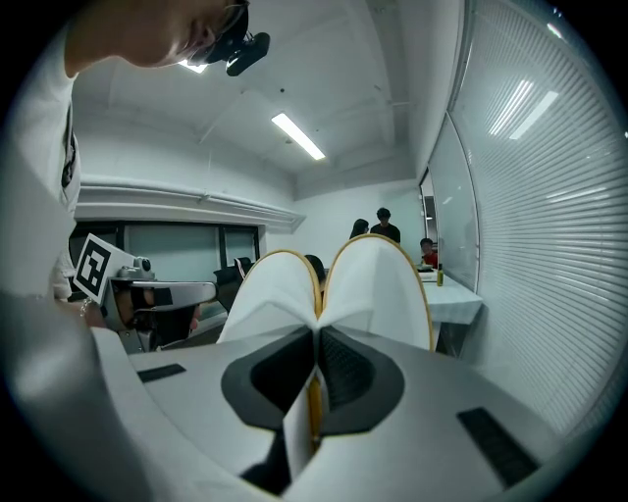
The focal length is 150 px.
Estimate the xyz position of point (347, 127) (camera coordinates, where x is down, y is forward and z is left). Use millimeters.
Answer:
(-2293, 2234, -555)

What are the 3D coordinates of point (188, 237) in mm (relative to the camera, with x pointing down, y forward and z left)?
(-242, 2024, 2160)

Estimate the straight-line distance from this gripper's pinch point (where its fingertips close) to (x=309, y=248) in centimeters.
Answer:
354.2

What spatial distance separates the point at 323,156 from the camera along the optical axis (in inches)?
89.50

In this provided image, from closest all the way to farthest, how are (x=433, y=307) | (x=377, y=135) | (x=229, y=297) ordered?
(x=433, y=307)
(x=229, y=297)
(x=377, y=135)

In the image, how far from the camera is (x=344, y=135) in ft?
8.044

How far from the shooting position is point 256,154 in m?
2.693

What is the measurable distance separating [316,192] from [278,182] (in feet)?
3.165

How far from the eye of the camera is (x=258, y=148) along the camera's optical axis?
2520 millimetres

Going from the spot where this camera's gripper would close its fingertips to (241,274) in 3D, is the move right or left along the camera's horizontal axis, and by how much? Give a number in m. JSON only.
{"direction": "left", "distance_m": 1.356}

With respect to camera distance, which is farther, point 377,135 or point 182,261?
point 377,135

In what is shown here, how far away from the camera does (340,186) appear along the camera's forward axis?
10.574 feet

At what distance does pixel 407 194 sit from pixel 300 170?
2.648 metres

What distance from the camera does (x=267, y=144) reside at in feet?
8.077

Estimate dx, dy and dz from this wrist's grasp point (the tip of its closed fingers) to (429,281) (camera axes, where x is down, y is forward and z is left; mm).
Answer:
(234, 1114, -1083)

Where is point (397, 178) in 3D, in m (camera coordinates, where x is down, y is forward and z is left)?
(-1.492, 2.624, -1.630)

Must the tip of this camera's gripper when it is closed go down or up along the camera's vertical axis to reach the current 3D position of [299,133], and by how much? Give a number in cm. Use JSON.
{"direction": "up", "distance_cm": 166.1}

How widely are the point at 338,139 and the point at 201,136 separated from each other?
250.6 cm

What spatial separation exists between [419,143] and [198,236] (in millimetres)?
3949

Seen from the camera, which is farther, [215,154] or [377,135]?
[377,135]

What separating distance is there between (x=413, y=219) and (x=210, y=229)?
3.817 meters

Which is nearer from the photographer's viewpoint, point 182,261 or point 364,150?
point 182,261

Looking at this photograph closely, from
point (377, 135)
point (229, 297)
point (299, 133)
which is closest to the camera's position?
point (229, 297)

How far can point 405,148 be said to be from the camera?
8.141ft

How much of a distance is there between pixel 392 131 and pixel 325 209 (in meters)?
2.137

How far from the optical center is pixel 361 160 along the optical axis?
295.1cm

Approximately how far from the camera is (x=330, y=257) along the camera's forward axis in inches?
133.45
